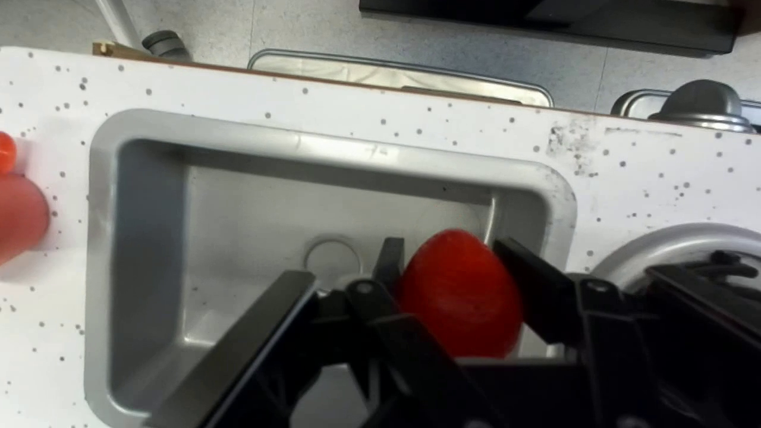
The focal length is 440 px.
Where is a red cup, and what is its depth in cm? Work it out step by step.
Position in the image: (25, 219)
Endpoints: (24, 177), (24, 250)
Span in the image = 250 - 177 = 73 px
Physical span: about 3.8 cm
Distance from the camera = focal length * physical span / span in the image = 440 * 3.8 / 73 = 22.9 cm
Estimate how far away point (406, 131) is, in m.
0.225
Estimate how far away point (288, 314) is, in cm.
10.5
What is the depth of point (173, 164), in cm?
28.3
